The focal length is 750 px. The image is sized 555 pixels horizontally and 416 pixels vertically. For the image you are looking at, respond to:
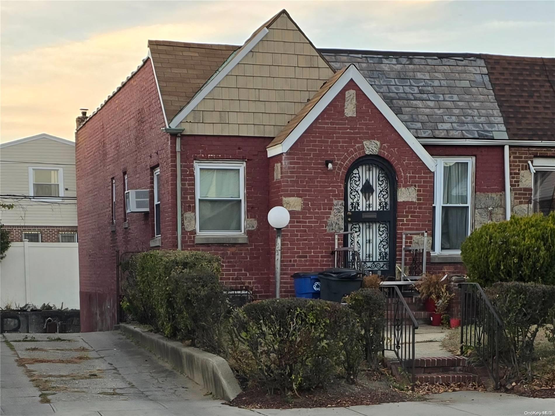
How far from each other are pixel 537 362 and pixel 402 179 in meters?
5.63

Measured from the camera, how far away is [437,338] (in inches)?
461

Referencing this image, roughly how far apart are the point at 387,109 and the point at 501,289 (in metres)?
5.81

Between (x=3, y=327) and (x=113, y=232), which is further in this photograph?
(x=3, y=327)

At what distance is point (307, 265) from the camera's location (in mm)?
14172

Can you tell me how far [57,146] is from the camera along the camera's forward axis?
34.5m

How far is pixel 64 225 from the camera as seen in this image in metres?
33.9

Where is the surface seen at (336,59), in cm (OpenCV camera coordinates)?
(130, -328, 1650)

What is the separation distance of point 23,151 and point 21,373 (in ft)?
83.0

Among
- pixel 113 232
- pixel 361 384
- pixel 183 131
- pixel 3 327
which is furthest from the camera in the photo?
pixel 3 327

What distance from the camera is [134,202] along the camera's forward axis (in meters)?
16.1

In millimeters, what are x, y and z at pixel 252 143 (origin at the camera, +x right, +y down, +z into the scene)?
(-498, -1285, 14945)

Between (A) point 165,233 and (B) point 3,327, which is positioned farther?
(B) point 3,327

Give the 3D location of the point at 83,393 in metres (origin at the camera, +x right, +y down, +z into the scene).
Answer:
(-2.39, 2.28, 9.22)

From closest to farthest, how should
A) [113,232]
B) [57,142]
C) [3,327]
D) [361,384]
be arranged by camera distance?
[361,384], [113,232], [3,327], [57,142]

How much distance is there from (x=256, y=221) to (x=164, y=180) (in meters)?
2.01

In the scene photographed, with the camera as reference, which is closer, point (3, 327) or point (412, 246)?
point (412, 246)

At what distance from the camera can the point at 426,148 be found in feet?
50.8

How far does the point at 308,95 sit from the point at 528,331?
7.56 metres

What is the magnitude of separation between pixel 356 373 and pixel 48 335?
8.31 metres

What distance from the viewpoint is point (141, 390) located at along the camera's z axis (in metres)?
9.70

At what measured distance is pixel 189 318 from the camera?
1056 cm

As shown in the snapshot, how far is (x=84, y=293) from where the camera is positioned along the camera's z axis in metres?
22.8
